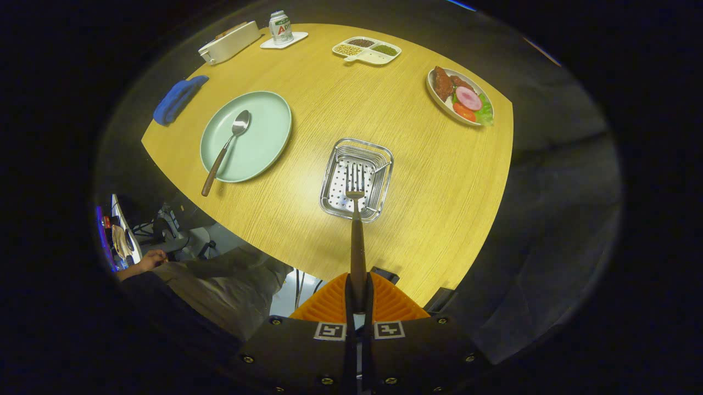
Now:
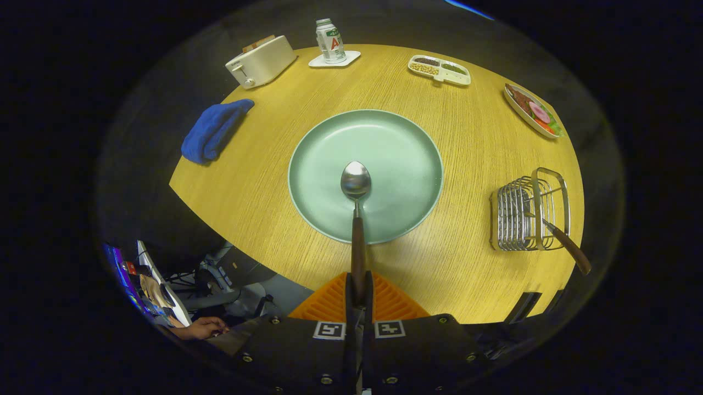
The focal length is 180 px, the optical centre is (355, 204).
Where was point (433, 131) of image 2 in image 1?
[308, 106]
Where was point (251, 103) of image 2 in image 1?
[206, 78]
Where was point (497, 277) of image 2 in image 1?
[324, 231]
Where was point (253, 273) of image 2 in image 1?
[196, 215]
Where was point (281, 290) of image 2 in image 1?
[220, 236]
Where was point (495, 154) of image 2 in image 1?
[361, 127]
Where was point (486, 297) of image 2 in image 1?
[312, 245]
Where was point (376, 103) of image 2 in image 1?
[281, 82]
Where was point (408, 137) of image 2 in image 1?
[281, 111]
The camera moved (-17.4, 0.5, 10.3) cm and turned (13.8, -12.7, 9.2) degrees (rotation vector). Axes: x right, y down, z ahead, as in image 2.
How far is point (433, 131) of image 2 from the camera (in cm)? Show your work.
Same point in image 1: (308, 106)
Lens distortion: too large to triangulate
Estimated depth ~ 25.0 cm
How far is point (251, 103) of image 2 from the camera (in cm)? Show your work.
Same point in image 1: (206, 78)
Lens distortion: too large to triangulate
Estimated depth ~ 32.6 cm
